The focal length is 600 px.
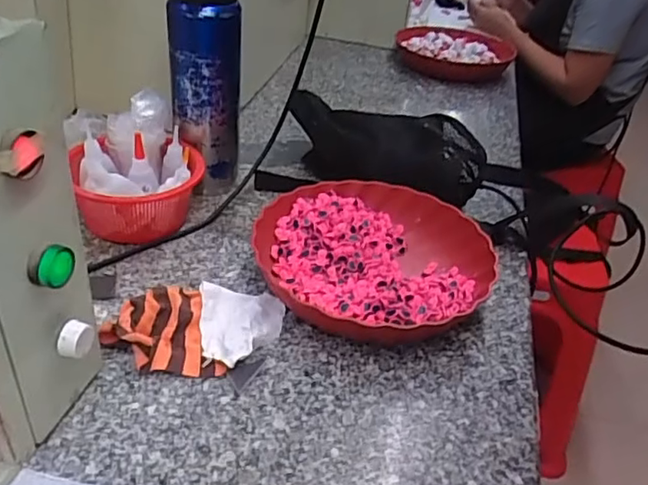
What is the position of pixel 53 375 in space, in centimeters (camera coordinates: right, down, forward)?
(-19.7, 9.7, 43.4)

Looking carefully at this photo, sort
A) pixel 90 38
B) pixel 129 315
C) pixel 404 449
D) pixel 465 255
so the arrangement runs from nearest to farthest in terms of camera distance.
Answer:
pixel 404 449 → pixel 129 315 → pixel 465 255 → pixel 90 38

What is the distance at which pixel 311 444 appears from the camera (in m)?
0.461

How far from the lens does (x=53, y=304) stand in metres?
0.401

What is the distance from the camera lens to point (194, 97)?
2.220 feet

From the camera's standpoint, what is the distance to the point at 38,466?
422mm

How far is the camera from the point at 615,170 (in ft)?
4.996

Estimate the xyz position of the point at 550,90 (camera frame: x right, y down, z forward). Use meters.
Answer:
(0.511, -0.343, 1.345)

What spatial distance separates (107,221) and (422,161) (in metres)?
0.395

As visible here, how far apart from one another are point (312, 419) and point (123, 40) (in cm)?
69.2

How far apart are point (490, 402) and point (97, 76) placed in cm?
78.1

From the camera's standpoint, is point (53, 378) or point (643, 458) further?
point (643, 458)

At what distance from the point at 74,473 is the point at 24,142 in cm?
23.6

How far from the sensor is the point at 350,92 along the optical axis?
42.80 inches

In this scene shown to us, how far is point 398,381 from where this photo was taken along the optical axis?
523 millimetres

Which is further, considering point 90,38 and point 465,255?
point 90,38

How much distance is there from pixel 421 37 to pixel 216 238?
833mm

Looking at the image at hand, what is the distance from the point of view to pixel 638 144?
1.497 metres

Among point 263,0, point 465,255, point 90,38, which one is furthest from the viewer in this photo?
point 263,0

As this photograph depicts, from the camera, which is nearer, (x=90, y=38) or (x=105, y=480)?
(x=105, y=480)

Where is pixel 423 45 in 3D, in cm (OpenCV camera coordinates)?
(21.1, -41.7, 126.6)

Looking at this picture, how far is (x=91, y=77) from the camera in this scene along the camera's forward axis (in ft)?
3.129

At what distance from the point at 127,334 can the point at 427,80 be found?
858 millimetres
